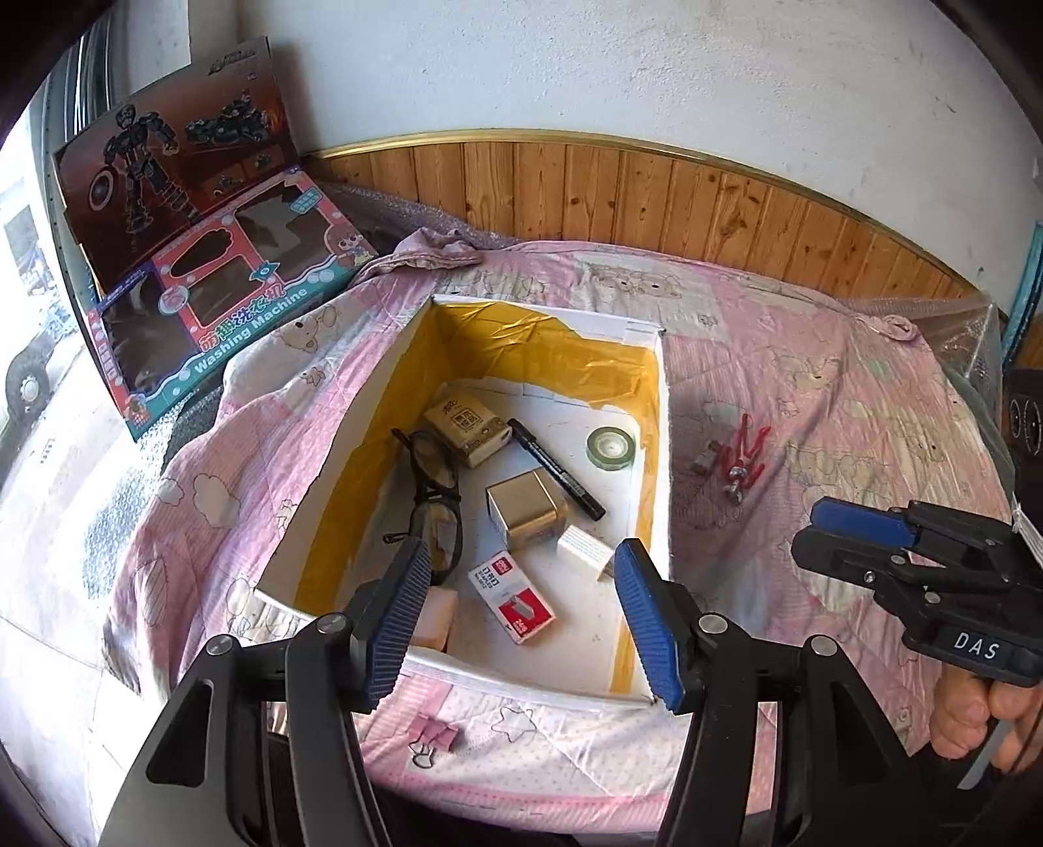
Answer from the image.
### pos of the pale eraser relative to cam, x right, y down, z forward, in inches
[-2.4, 4.9, 10.2]

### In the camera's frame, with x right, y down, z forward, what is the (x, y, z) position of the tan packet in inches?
[-2.1, -0.7, 15.1]

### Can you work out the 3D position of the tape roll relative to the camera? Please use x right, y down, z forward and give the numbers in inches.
[3.5, 0.2, 15.6]

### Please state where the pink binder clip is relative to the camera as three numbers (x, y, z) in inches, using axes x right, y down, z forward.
[-2.5, 8.6, 8.8]

